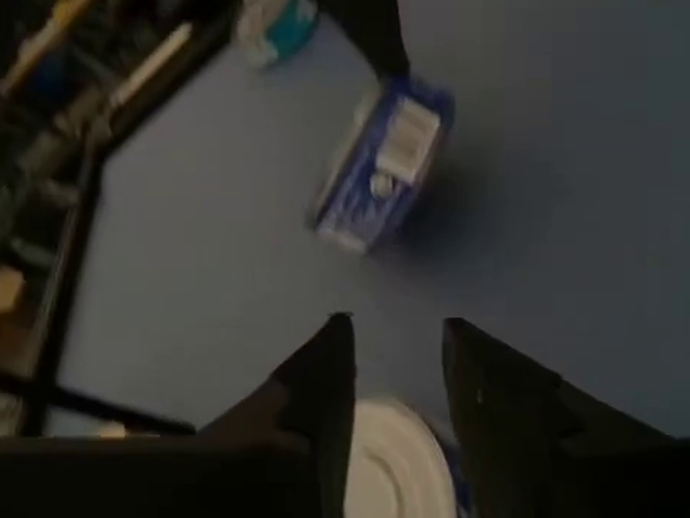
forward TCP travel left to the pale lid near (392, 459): 3.7 centimeters
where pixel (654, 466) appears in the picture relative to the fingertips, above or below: below
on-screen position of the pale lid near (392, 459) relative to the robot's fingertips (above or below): below
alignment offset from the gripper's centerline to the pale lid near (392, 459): left: 0.1 centimeters; down: 6.9 centimeters
